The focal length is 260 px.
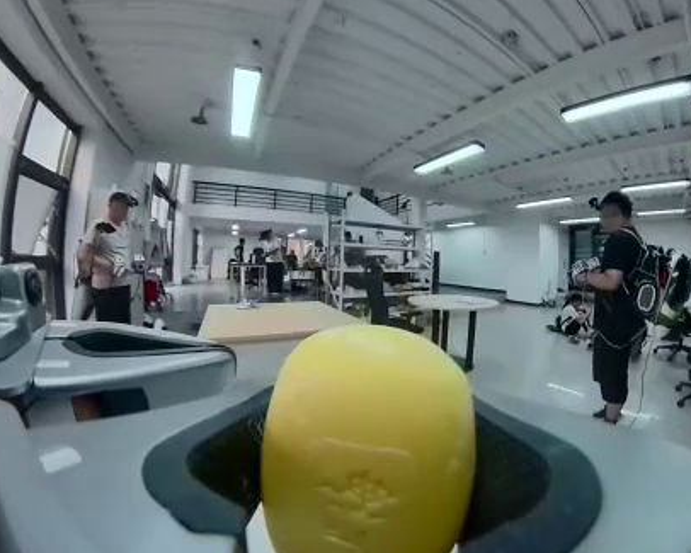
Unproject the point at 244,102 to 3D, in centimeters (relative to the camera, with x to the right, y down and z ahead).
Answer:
(-81.7, -134.3, 172.2)

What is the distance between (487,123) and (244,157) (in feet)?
10.594

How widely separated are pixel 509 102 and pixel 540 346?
2.744 metres

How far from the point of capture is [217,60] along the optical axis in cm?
154.4

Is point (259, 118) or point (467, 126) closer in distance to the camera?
point (467, 126)

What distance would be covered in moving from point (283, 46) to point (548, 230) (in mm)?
5190

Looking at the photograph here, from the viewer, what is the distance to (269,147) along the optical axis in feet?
10.726

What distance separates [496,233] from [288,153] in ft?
13.258

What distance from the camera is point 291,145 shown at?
10.594 feet

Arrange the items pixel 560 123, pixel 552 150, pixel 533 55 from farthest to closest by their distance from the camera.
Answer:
pixel 552 150 > pixel 560 123 > pixel 533 55

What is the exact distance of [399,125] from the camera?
8.462 feet

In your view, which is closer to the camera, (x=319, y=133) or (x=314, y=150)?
(x=319, y=133)

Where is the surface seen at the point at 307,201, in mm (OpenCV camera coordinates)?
(-820, -1571, 5273)

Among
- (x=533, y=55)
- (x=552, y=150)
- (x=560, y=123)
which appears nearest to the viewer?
(x=533, y=55)

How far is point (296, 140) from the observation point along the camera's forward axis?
308.1 cm

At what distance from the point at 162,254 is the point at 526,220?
6.382 meters

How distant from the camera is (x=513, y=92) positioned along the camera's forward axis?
1.586 m

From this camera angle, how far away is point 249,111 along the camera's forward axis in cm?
185.1

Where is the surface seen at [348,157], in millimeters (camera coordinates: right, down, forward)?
(19, -1776, 3610)

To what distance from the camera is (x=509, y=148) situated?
2.740 metres

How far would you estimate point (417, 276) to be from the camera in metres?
4.190

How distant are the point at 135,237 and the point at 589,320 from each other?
19.645 feet

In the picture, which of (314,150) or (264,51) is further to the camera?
(314,150)
